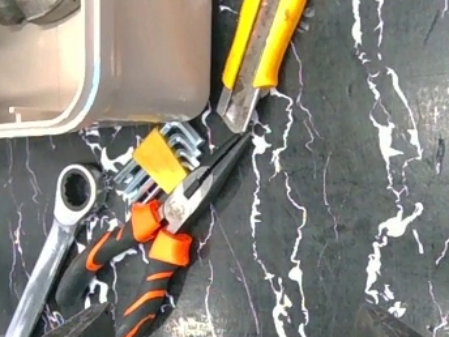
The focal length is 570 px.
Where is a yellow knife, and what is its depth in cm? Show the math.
Location: (274, 7)
Opposite edges: (239, 15), (292, 30)
Apparent size = √((292 - 239)² + (30 - 15)²) = 55 px
Physical size ≈ 2.7 cm
Distance = focal length × physical size / apparent size = 570 × 2.7 / 55 = 28.0 cm
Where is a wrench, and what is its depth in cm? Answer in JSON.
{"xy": [78, 174], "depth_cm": 34.9}
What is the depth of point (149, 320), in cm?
32.8
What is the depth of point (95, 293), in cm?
35.7
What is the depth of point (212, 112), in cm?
30.4
